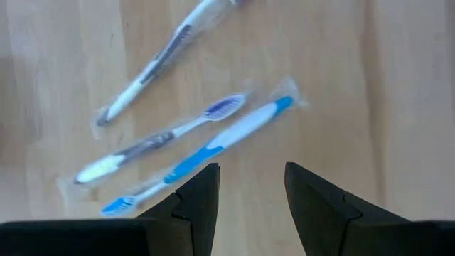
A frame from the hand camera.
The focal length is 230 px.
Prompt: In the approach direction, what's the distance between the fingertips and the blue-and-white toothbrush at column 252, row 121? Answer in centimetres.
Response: 6.4 cm.

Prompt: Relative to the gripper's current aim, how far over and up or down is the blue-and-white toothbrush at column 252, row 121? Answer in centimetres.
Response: Right: 0.6 cm, up: 0.4 cm.

